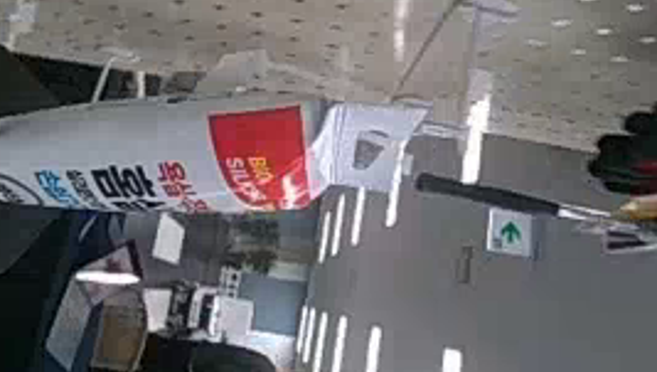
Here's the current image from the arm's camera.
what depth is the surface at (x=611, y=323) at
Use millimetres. 2127 millimetres
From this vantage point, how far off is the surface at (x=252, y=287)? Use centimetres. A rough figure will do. 479 centimetres
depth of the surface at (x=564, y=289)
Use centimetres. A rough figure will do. 240 centimetres
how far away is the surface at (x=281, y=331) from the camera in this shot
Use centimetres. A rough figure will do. 482 centimetres
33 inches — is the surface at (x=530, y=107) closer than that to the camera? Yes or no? yes
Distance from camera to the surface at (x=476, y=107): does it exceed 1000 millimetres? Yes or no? no
